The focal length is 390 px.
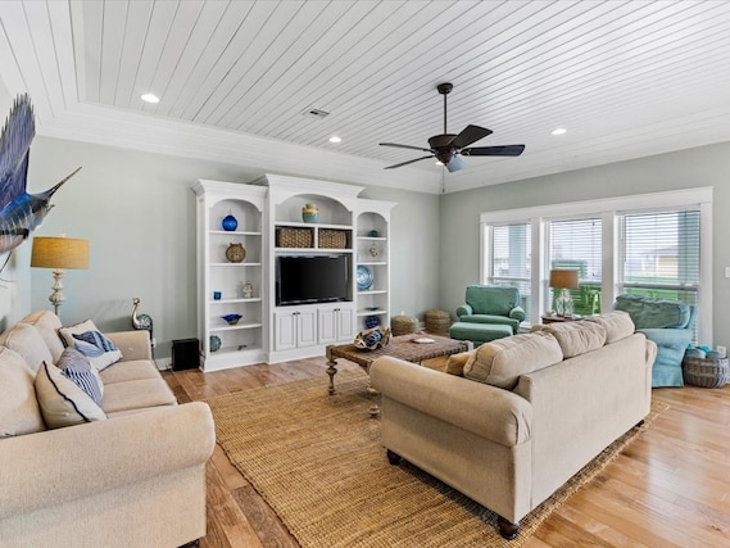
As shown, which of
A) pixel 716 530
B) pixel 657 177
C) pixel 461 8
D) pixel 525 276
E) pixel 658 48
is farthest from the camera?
pixel 525 276

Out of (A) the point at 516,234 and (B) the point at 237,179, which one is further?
(A) the point at 516,234

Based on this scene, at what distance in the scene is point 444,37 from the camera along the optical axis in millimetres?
2746

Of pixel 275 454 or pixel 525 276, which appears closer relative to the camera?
pixel 275 454

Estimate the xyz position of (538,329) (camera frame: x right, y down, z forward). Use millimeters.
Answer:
(1073, 343, 2477)

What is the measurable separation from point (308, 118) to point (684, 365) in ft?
15.8

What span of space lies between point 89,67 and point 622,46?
4.08 meters

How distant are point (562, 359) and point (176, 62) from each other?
11.3ft

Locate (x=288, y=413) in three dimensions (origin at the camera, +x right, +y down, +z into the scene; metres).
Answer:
(-0.67, 1.21, 3.35)

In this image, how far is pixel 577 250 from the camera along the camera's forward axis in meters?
5.67

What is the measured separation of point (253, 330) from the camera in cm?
527

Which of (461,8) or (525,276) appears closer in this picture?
(461,8)

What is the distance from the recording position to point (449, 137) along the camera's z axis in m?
3.37

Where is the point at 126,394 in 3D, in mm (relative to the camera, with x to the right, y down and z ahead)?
(-1464, 739, 2346)

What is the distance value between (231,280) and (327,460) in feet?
10.4

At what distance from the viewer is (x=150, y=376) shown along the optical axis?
2.74m

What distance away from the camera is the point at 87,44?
2740mm

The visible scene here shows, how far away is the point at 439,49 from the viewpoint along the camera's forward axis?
289 cm

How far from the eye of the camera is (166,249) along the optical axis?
461cm

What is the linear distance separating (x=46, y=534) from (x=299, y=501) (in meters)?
1.15

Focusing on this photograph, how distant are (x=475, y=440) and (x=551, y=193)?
16.1 ft

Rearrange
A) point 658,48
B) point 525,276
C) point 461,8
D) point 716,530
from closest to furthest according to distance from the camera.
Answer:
point 716,530 → point 461,8 → point 658,48 → point 525,276

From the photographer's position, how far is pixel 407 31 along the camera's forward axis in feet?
8.75
